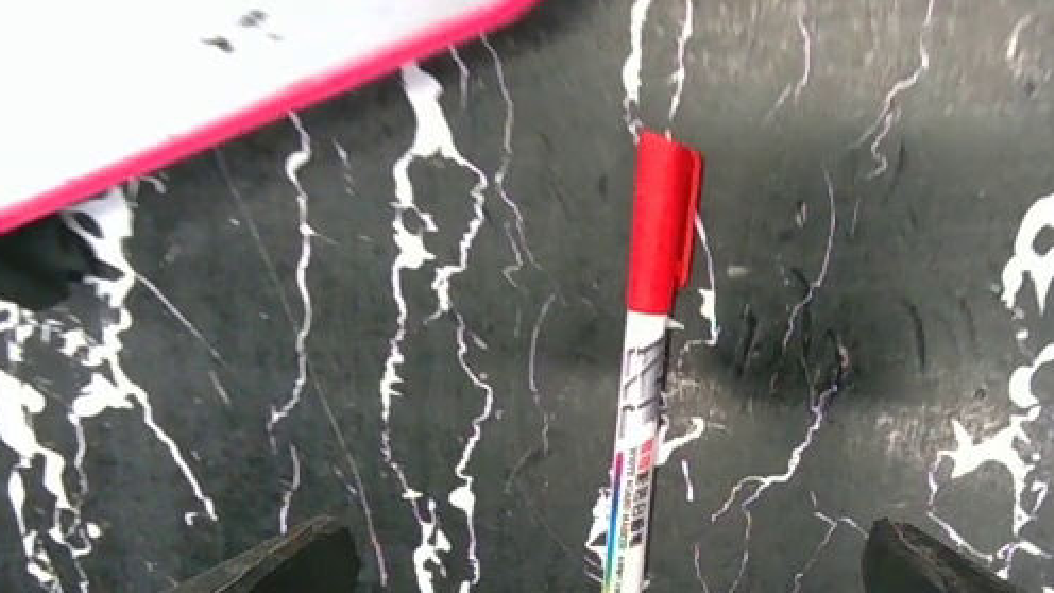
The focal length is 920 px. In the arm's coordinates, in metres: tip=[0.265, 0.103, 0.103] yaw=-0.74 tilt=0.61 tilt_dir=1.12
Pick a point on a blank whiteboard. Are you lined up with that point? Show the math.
Blank whiteboard: at (9, 56)
Going straight down, the gripper lands at: (688, 398)
Error right in the picture ≈ -0.127 m
Error up in the picture ≈ 0.079 m
Picture right, in the arm's axes = (cos(yaw), sin(yaw)) = (cos(-0.74), sin(-0.74)) = (0.738, -0.674)
Picture up, in the arm's axes = (-sin(yaw), cos(yaw)) = (0.674, 0.738)
Move = error right × picture right + error up × picture up = -0.127 × (0.738, -0.674) + 0.079 × (0.674, 0.738) = (-0.040, 0.144) m
Target = tip + move = (0.265, 0.103) + (-0.040, 0.144) = (0.225, 0.247) m
Distance to move = √((-0.040)² + 0.144²) = 0.149 m
Lined up (within 0.02 m)? 0.149 ≥ 0.02, so no
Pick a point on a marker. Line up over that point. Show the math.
Marker: at (666, 205)
Going straight down, the gripper lands at: (688, 398)
Error right in the picture ≈ -0.003 m
Error up in the picture ≈ 0.048 m
Picture right, in the arm's axes = (cos(yaw), sin(yaw)) = (cos(-0.74), sin(-0.74)) = (0.738, -0.674)
Picture up, in the arm's axes = (-sin(yaw), cos(yaw)) = (0.674, 0.738)
Move = error right × picture right + error up × picture up = -0.003 × (0.738, -0.674) + 0.048 × (0.674, 0.738) = (0.030, 0.037) m
Target = tip + move = (0.265, 0.103) + (0.030, 0.037) = (0.295, 0.140) m
Distance to move = √(0.030² + 0.037²) = 0.048 m
Lined up to begin with (within 0.02 m)? 0.048 ≥ 0.02, so no
